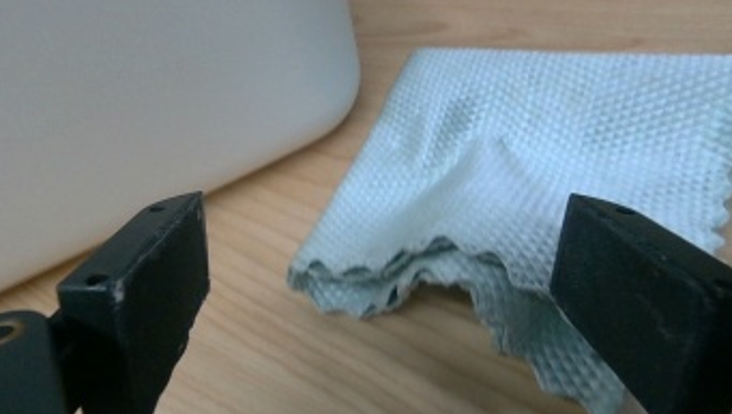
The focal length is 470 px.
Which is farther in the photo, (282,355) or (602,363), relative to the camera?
(282,355)

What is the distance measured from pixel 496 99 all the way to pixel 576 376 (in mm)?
101

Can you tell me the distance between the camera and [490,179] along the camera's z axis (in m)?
0.15

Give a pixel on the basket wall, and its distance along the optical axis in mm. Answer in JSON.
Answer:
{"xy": [95, 106], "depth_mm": 136}

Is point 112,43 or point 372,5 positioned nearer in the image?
point 112,43

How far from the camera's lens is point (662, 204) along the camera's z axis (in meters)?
0.14

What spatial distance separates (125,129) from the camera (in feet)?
0.48

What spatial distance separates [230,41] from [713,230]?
154 millimetres

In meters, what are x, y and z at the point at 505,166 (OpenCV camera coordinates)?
(0.046, -0.014, 0.159)

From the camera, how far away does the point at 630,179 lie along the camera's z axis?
15.3 cm

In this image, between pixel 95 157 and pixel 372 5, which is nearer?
pixel 95 157

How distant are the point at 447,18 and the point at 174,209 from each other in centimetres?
19.6

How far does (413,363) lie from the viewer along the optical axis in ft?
0.44

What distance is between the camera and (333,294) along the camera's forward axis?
0.15 metres

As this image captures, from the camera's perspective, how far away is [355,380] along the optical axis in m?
0.13

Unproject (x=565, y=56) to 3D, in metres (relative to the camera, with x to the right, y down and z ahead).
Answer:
(0.075, -0.057, 0.181)

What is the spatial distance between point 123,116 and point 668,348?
14.9 cm

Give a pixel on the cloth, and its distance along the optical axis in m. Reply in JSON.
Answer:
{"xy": [546, 170], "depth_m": 0.158}

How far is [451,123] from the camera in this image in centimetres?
18.0
